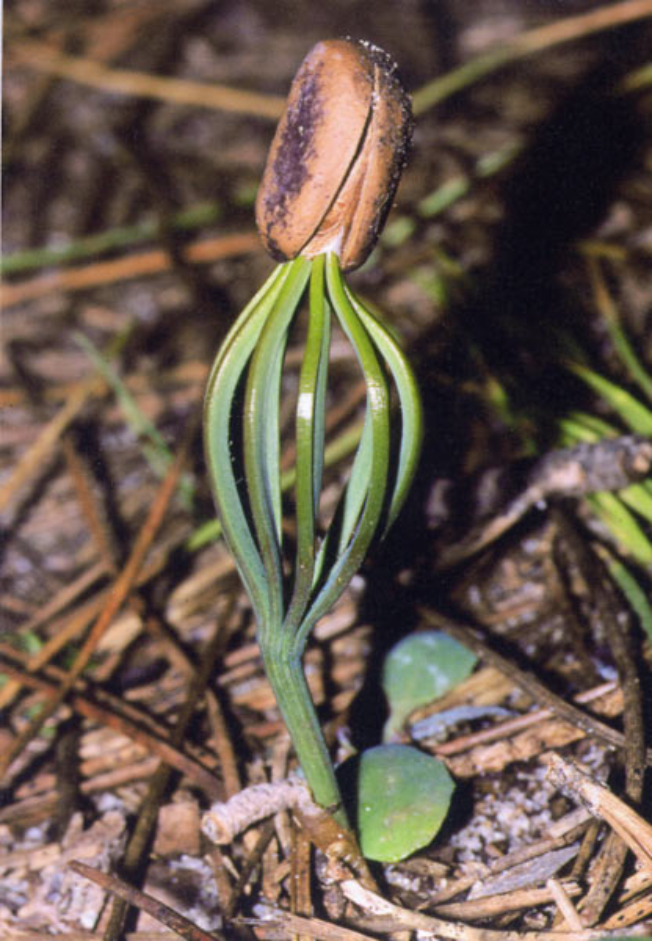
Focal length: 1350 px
### What's the real length of the brown seed husk @ (336, 156), longest dimension? Answer in inches.
About 0.6 in

### What width must the gripper clear to close on the brown seed husk @ (336, 156)? Answer in inches.
About 0.4 in

### What's the camera's distance to the broad green leaf @ (400, 800)? Answer in inches.
About 4.4 in

### Depth to the brown seed husk @ (336, 156), please. Answer in inches.
About 3.6 in

### Estimate the distance that separates the broad green leaf @ (400, 800) and the brown seed husk @ (336, 156). Answer in inches.
About 2.1 in

